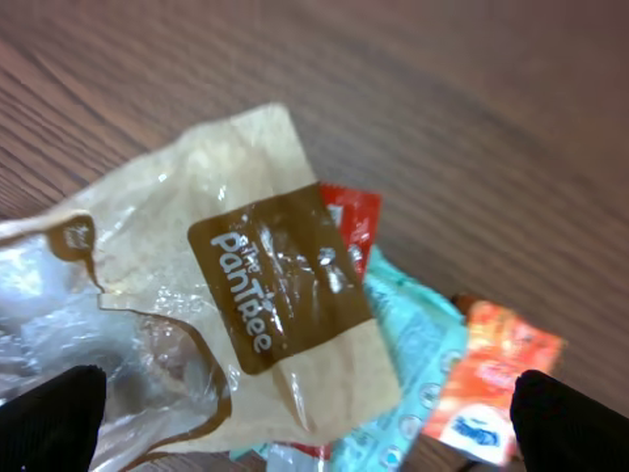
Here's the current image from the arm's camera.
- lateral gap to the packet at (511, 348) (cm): right 10.2
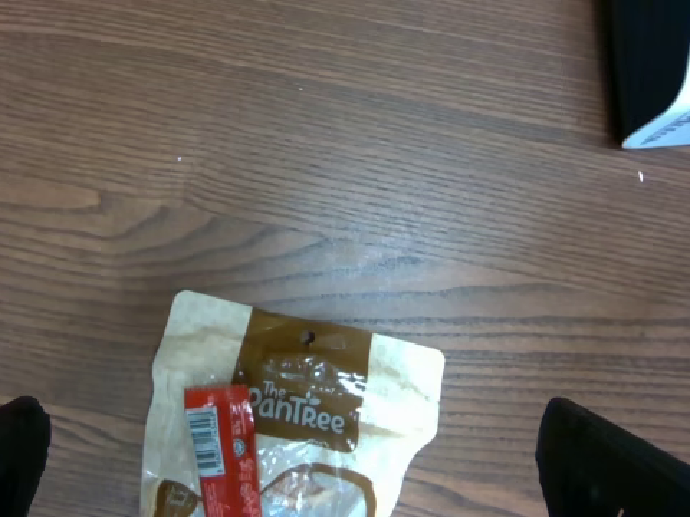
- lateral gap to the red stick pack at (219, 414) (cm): left 3.3
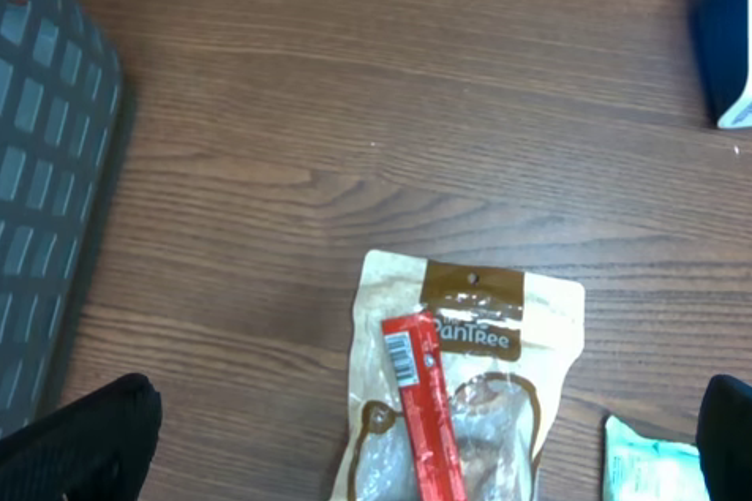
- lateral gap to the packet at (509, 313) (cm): right 5.8
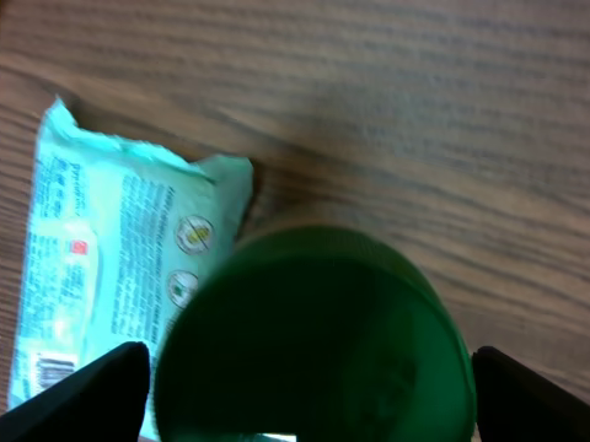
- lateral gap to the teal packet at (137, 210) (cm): left 6.0
